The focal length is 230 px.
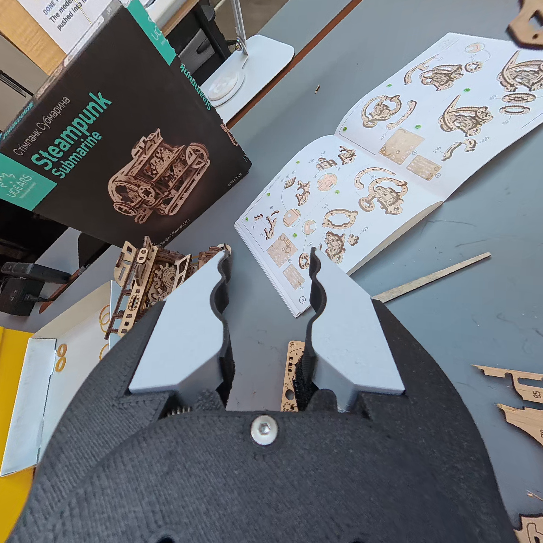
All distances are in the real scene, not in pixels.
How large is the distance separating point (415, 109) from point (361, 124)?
0.153 feet

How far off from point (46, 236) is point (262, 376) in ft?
7.947

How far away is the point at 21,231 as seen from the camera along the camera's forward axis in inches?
65.98

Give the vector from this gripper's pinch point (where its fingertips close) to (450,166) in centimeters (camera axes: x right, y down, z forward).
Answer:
(14.3, -7.0, 2.9)

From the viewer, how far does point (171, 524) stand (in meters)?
0.039

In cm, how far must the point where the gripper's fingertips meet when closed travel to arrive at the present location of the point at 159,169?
17.9

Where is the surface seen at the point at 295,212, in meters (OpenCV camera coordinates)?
(0.024, -0.060, 0.232)

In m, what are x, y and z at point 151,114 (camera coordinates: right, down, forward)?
(-0.110, -0.143, 0.208)

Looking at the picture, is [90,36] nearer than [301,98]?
Yes

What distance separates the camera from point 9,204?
1305mm

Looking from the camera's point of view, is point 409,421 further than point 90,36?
No

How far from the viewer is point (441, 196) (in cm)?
18.4

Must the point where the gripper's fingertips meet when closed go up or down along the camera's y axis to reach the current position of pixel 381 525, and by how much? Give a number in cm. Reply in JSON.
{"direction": "down", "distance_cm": 5.7}

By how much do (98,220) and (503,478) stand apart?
1.257 ft

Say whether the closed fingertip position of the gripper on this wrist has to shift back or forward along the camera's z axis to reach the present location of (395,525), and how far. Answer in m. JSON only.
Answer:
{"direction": "back", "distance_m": 0.115}

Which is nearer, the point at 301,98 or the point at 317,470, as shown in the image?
the point at 317,470

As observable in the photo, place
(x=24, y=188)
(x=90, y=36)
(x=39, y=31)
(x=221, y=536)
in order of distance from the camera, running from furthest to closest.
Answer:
(x=39, y=31) → (x=24, y=188) → (x=90, y=36) → (x=221, y=536)

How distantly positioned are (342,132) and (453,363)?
23.8cm

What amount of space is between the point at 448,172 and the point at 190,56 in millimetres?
1240

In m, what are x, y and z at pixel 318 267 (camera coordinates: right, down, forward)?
(0.024, -0.002, 0.116)

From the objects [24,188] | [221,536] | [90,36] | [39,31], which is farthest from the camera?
[39,31]

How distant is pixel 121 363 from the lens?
68 mm

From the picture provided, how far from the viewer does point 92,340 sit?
324mm

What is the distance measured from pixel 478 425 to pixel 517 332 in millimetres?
61

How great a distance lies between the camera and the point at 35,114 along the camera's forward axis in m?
0.175

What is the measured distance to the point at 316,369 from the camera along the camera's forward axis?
0.234 feet

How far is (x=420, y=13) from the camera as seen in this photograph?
0.866ft
